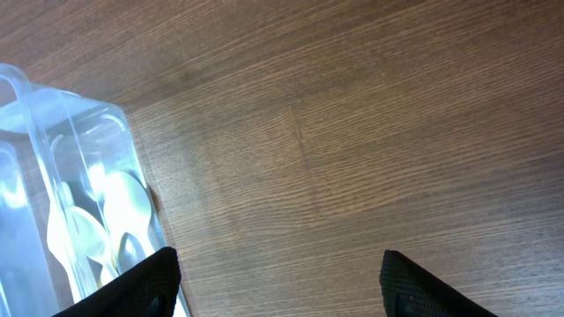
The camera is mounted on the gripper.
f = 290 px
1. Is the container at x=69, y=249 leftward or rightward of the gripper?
left
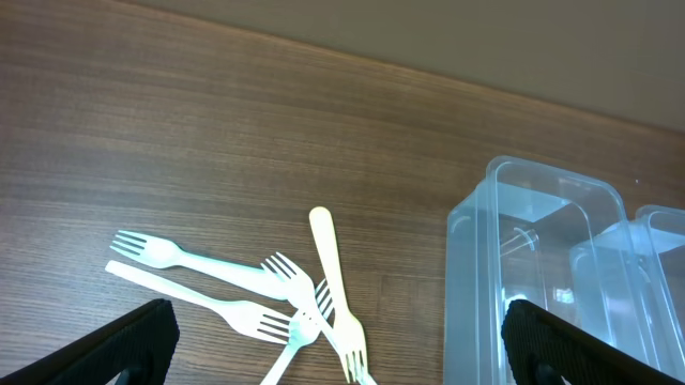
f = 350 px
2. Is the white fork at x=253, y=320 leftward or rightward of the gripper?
left
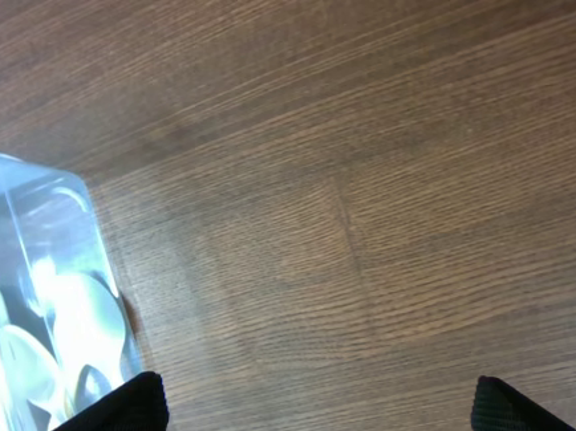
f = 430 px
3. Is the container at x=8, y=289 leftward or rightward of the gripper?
left
